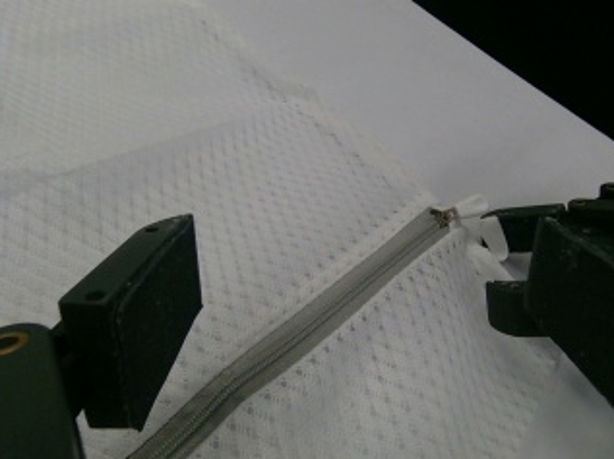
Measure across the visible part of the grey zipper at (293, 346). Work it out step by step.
Actual size ≈ 1.5 cm
Edges: (277, 327), (303, 358)
Size in pixels = √((303 − 277)² + (358 − 327)²) = 40 px
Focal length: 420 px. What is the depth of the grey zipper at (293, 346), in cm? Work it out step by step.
Depth = focal length × actual size ÷ size in pixels = 420 × 1.5 ÷ 40 = 15.8 cm
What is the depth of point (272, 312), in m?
0.165
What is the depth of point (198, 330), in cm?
15.1
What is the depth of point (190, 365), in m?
0.140
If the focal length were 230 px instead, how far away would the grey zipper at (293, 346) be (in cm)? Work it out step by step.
Depth = focal length × actual size ÷ size in pixels = 230 × 1.5 ÷ 40 = 8.6 cm
